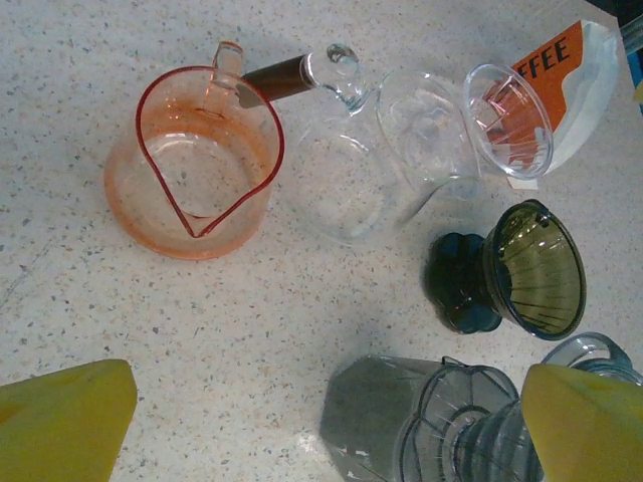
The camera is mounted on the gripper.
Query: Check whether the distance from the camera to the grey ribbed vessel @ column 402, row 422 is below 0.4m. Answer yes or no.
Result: Yes.
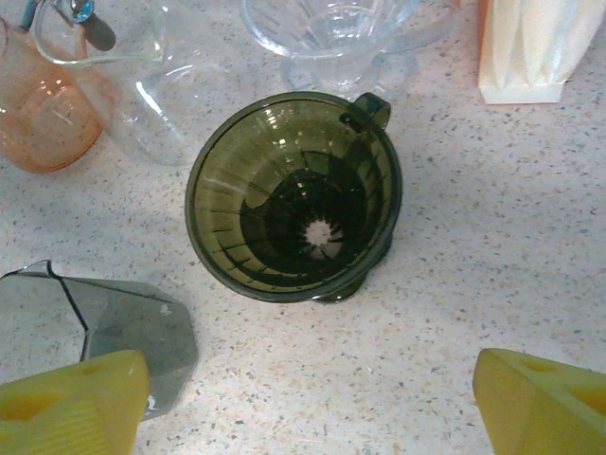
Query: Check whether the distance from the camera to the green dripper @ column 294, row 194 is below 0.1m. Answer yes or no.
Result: No.
